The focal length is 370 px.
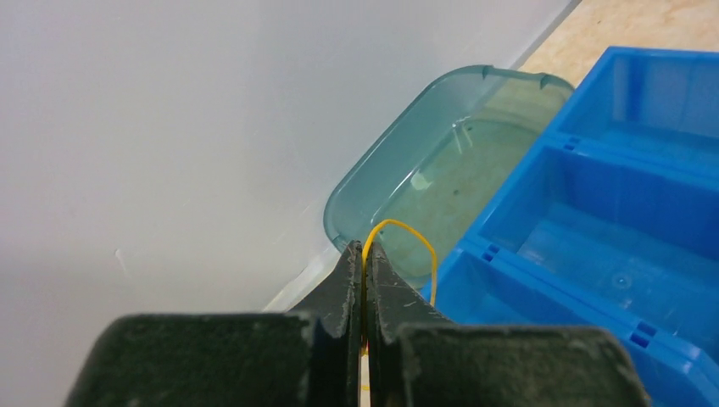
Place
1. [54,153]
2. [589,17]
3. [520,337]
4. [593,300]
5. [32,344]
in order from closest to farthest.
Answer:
[520,337] < [593,300] < [54,153] < [32,344] < [589,17]

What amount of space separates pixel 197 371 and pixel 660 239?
0.50m

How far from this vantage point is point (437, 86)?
1.996 ft

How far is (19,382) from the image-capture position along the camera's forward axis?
0.43m

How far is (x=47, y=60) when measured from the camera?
33.1 centimetres

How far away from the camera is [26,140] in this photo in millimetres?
342

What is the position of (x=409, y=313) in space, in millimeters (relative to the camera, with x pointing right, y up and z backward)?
(10, -24, -79)

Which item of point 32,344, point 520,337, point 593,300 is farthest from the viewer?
point 32,344

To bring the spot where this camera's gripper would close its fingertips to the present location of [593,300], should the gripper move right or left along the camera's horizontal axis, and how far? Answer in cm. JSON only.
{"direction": "right", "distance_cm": 18.9}

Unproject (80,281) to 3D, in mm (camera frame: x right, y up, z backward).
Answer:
(-331, -90, -421)

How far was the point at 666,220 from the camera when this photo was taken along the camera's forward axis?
0.37 m

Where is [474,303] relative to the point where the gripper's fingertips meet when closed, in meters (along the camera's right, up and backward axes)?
(0.132, -0.102, -0.293)

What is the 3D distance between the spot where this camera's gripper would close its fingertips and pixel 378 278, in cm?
4.7

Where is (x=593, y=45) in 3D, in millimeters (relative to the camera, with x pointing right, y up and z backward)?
(382, 264, -605)

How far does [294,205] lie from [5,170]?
1.039 ft

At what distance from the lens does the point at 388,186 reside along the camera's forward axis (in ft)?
2.02

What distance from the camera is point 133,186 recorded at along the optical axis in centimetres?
41.3

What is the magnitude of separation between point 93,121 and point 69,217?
10.9 centimetres

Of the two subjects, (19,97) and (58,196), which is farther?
(58,196)

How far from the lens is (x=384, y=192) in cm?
61.4

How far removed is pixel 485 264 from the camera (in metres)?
0.37

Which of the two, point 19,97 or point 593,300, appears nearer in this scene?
point 593,300

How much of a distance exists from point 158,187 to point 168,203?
0.077ft

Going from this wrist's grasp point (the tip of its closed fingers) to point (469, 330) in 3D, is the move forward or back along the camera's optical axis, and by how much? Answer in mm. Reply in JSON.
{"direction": "back", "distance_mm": 116}

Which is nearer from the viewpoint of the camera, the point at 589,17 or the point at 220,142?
the point at 220,142

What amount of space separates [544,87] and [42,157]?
59.5 cm

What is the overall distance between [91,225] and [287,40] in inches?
12.21
